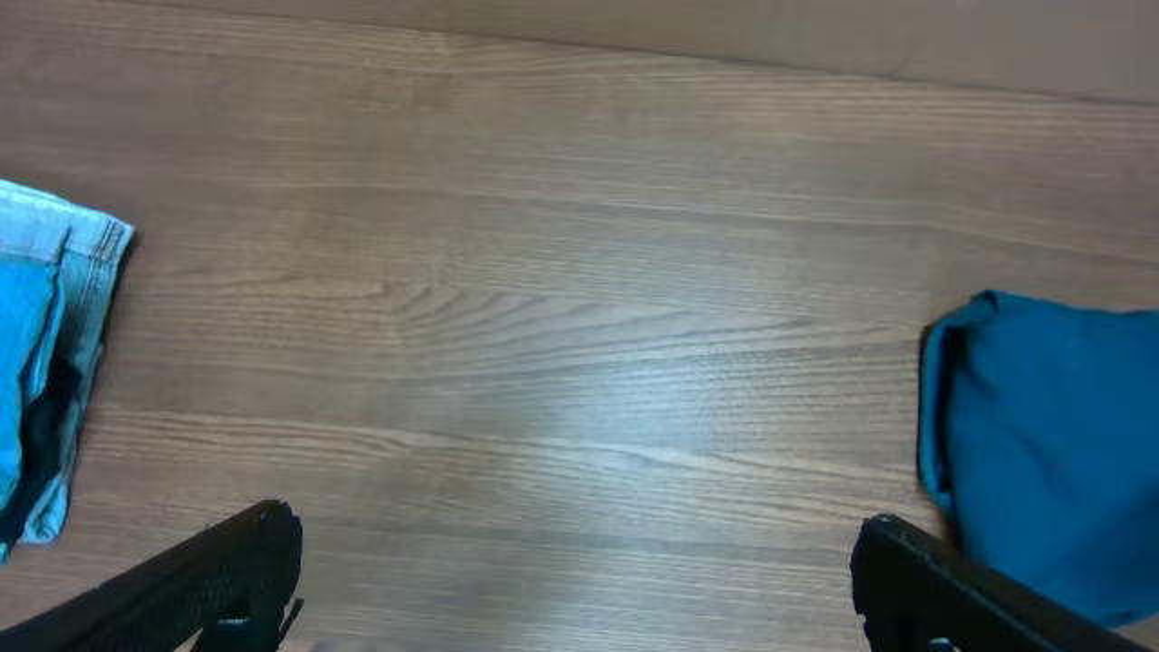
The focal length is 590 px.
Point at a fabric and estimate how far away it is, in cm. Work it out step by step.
Position in the image: (58, 234)
Edges: (66, 201), (66, 513)
Size in the image = 513 − 201 = 312 px
Actual size ≈ 24.4 cm
Distance from the camera = focal length × actual size ÷ size in the image = 590 × 24.4 ÷ 312 = 46.1 cm
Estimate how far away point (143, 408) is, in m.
0.47
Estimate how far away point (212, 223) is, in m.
0.51
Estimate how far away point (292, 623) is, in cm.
44.3
